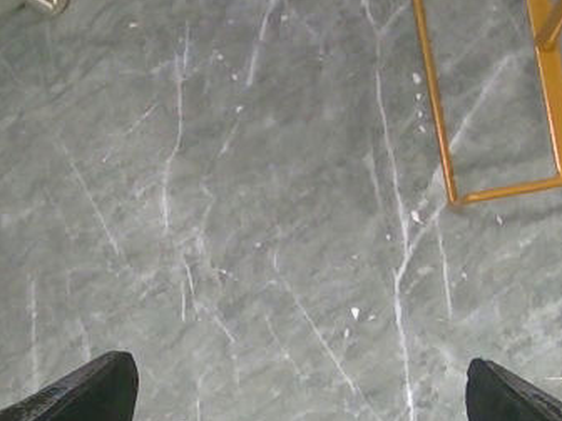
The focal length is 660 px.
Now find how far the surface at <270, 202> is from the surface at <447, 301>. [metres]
0.121
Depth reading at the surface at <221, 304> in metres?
0.400
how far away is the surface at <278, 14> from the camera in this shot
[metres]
0.417
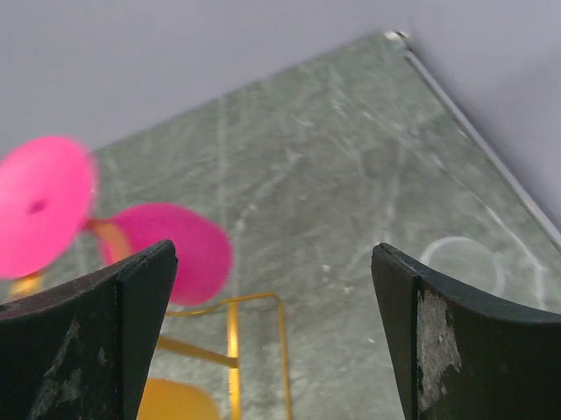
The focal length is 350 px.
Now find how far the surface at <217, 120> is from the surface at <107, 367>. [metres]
0.581
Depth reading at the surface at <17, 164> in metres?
0.181
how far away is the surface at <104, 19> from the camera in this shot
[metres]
0.478
